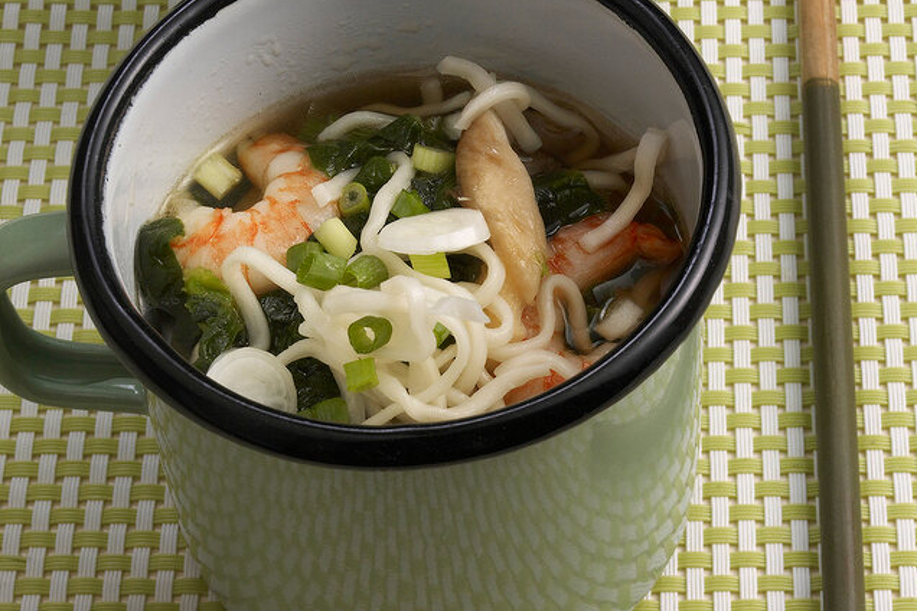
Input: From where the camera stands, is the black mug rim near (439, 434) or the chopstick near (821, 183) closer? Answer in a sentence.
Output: Of the black mug rim near (439, 434) and the chopstick near (821, 183), the one in front from the camera's view is the black mug rim.
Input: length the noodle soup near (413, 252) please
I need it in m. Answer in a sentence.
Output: Measured along its longest side, the noodle soup near (413, 252) is about 0.074 meters.
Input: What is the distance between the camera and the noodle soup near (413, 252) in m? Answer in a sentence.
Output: The image puts the noodle soup near (413, 252) at a depth of 0.387 meters.
